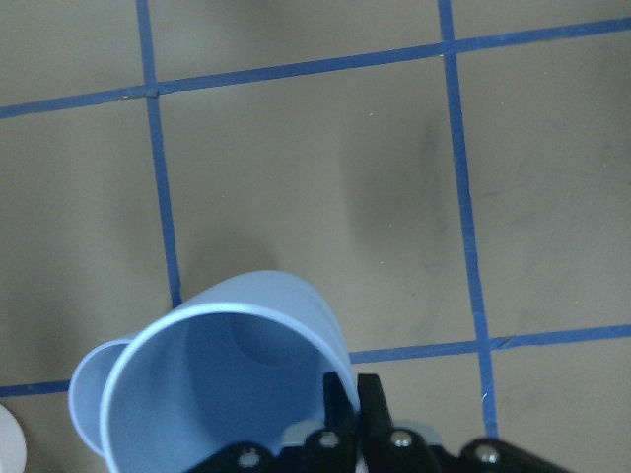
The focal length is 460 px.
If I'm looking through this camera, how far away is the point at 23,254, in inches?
15.2 inches
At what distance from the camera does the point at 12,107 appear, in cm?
38.2 centimetres
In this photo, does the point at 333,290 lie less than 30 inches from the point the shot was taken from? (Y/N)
Y
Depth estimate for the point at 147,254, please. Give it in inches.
15.0 inches
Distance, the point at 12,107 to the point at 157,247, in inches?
6.7 inches
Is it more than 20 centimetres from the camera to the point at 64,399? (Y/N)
Y
